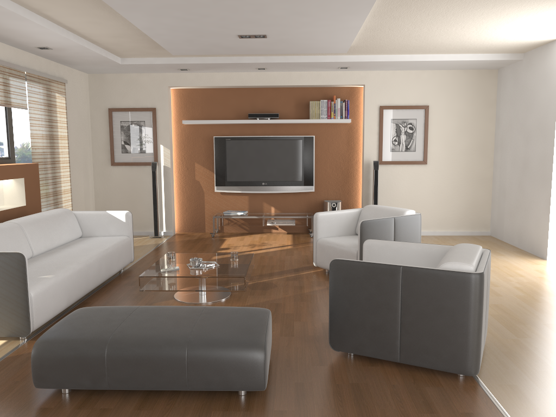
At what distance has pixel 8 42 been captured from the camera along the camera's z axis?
517 cm

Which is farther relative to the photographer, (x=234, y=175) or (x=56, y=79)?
(x=234, y=175)

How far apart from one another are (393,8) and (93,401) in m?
3.87

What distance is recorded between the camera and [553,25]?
194 inches

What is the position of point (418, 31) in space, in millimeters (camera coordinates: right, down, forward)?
(1497, -1890, 5134)

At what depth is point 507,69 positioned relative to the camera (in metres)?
6.85

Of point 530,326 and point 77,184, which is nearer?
point 530,326

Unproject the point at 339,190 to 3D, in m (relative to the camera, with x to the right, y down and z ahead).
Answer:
(0.98, -0.29, 7.73)

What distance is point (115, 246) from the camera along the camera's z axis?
16.5 feet

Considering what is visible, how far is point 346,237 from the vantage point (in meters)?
5.33

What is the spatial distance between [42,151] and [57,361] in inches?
163

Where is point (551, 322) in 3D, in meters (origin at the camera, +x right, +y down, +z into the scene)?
(2.13, 0.89, 3.76)

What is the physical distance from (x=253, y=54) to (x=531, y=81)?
3.57 m

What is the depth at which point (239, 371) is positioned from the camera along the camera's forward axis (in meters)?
2.56

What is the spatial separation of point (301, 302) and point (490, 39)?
381cm

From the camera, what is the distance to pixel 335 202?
745 centimetres

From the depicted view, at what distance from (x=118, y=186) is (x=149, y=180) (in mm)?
495

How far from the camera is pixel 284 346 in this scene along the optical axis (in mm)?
3337

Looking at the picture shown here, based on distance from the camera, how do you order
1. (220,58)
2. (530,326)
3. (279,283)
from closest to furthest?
1. (530,326)
2. (279,283)
3. (220,58)

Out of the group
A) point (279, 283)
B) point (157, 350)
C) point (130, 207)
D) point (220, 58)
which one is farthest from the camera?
point (130, 207)

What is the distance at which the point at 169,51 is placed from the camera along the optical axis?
571 centimetres

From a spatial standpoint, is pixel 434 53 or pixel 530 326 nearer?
pixel 530 326

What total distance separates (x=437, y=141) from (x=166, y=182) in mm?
4227
